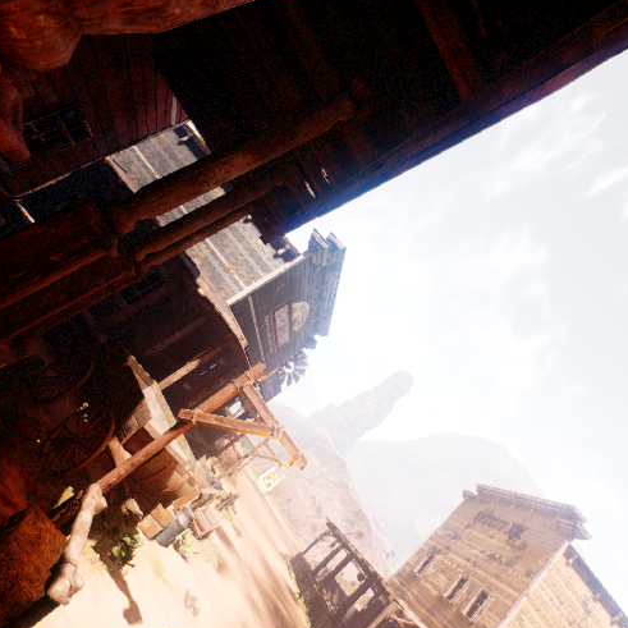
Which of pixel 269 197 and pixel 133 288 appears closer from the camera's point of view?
pixel 269 197

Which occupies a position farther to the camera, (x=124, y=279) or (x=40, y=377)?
(x=40, y=377)

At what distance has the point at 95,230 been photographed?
2.44 metres

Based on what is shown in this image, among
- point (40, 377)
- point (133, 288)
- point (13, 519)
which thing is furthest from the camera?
point (133, 288)

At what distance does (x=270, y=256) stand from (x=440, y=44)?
11913 millimetres

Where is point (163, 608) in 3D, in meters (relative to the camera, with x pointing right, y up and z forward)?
(-2.48, -4.85, 7.21)

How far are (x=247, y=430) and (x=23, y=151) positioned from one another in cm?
531

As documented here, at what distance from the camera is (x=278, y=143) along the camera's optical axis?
2888 millimetres

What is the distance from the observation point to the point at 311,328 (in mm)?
21163

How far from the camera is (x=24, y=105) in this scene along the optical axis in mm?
5755

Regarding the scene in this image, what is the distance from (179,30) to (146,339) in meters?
9.06

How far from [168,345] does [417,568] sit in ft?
71.7

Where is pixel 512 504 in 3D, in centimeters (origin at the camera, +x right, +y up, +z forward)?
(1166, -1109, 2394)

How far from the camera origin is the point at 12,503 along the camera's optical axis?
17.4 ft

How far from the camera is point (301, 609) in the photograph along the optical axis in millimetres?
20683

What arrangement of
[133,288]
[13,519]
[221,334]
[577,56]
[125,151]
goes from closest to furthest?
[577,56], [13,519], [221,334], [133,288], [125,151]

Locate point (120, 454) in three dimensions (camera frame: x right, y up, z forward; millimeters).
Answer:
(-2862, -2076, 6402)

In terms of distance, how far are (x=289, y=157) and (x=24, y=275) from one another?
320 cm

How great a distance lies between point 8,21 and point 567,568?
79.7ft

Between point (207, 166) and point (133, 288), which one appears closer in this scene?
point (207, 166)

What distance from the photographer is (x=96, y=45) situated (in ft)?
17.3

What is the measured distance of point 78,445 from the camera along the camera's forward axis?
6644 mm

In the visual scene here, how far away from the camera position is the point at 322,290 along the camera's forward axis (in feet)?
58.7
